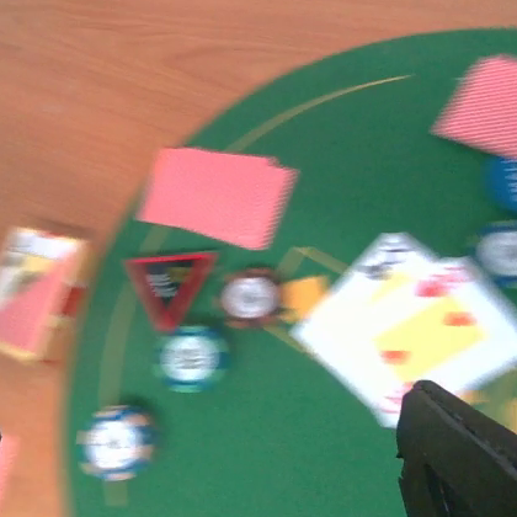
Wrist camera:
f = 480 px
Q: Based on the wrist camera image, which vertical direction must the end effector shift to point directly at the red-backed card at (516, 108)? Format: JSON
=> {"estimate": "up"}
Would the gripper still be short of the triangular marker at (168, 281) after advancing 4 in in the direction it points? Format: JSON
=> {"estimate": true}
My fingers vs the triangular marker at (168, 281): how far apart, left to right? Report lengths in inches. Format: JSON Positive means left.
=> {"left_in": 1}
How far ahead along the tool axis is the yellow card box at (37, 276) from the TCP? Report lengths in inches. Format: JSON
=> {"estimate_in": 9}
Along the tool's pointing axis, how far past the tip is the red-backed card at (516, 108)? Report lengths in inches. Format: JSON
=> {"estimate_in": 9}
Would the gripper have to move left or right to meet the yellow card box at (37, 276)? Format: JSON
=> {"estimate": "left"}
